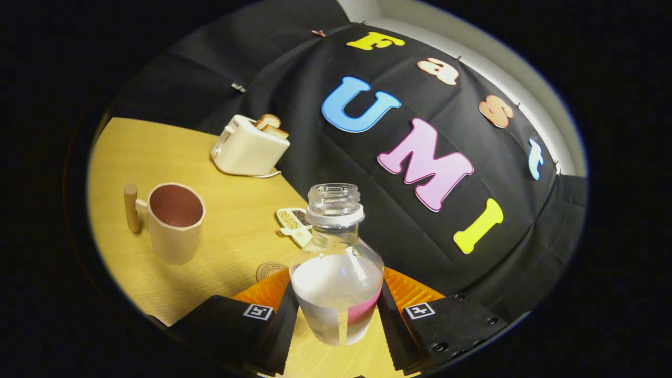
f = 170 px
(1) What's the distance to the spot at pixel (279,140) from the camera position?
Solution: 0.455 m.
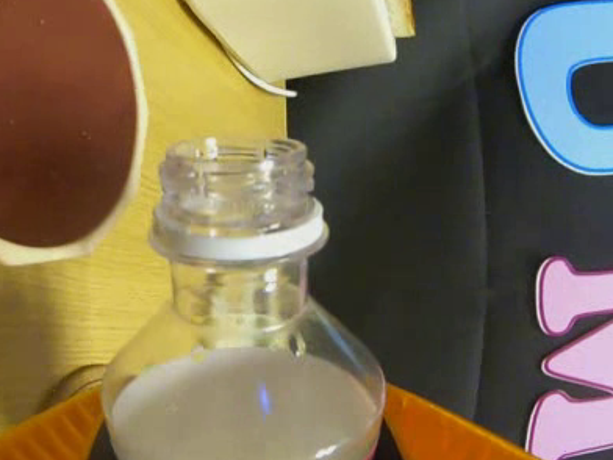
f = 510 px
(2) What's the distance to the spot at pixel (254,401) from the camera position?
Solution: 0.094 m.
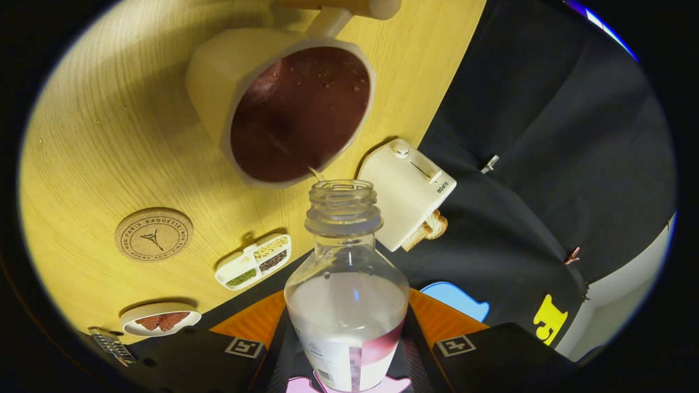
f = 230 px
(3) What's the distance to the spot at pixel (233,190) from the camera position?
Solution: 0.222 m.
